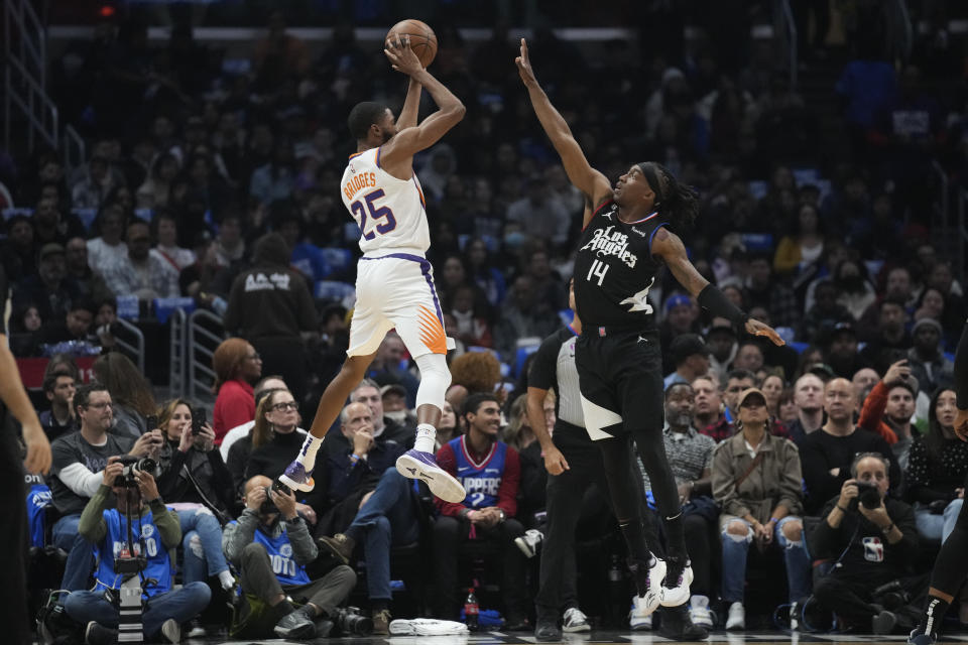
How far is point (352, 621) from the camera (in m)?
18.719
